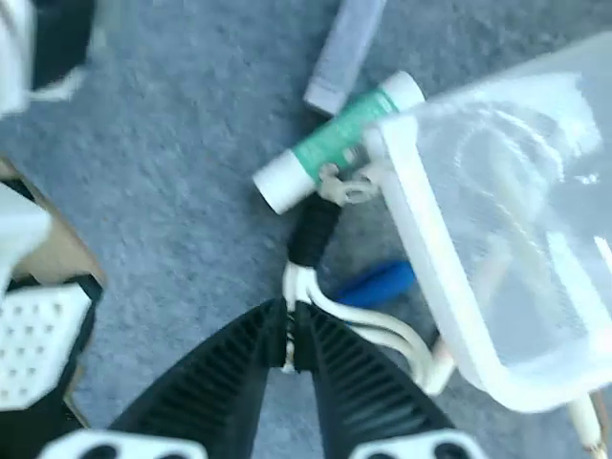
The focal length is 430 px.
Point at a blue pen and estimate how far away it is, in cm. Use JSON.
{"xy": [374, 284], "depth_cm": 20.5}
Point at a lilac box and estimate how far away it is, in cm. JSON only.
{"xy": [344, 53], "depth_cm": 19.3}
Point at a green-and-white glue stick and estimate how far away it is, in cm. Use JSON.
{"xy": [336, 144], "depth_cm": 19.2}
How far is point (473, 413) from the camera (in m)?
0.218
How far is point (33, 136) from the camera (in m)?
0.204
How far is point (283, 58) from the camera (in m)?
0.202
